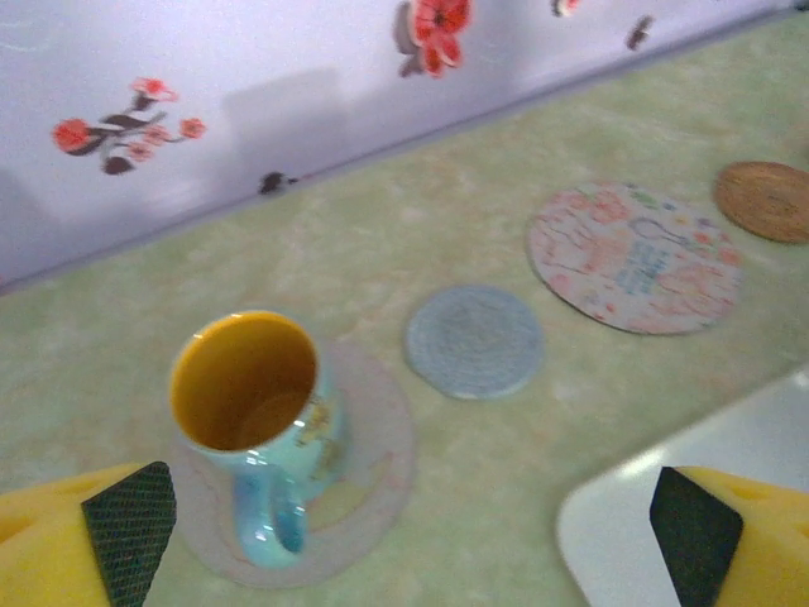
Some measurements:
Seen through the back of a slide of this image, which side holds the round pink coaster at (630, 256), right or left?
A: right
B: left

B: left

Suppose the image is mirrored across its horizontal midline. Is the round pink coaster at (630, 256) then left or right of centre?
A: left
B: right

B: right

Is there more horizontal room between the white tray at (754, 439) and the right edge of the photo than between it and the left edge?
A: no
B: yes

A: no

